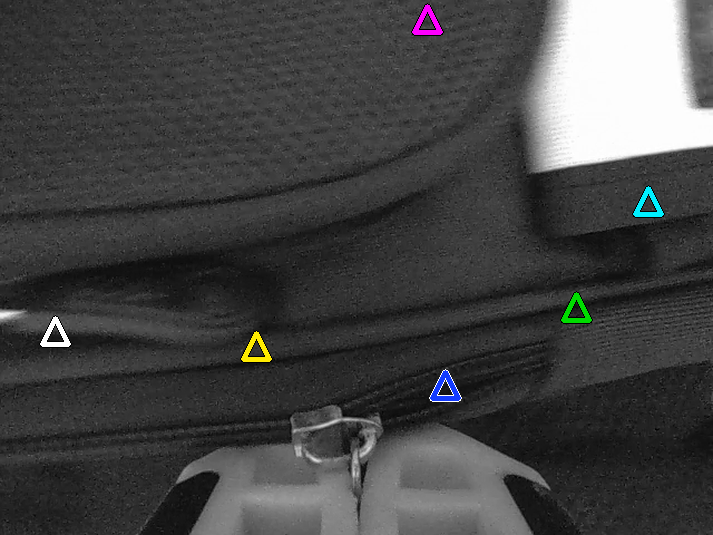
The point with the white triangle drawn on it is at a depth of 6.6 cm.
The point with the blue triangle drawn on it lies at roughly 7.5 cm from the camera.
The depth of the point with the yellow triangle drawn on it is 6.8 cm.
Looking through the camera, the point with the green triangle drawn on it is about 7.4 cm away.
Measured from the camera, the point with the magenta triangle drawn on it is 6.3 cm away.
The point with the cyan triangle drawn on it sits 6.9 cm from the camera.
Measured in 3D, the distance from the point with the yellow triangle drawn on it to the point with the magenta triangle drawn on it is 5.5 cm.
